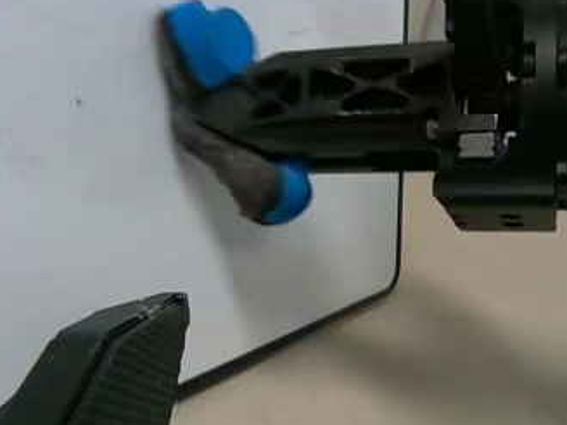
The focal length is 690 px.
| distance from camera to the spot at pixel (x=230, y=258) | 9.4 inches |
| the spot at pixel (x=94, y=325) distance to camera | 3.3 inches |
| the spot at pixel (x=521, y=190) z-depth | 6.1 inches |
| range the spot at pixel (x=521, y=190) to the spot at pixel (x=230, y=258) | 4.4 inches |
| the spot at pixel (x=344, y=26) → the spot at pixel (x=417, y=327) length | 5.6 inches |
| the spot at pixel (x=94, y=325) distance from the spot at pixel (x=502, y=14) | 4.7 inches |
| the spot at pixel (x=268, y=199) range from camera | 7.4 inches |
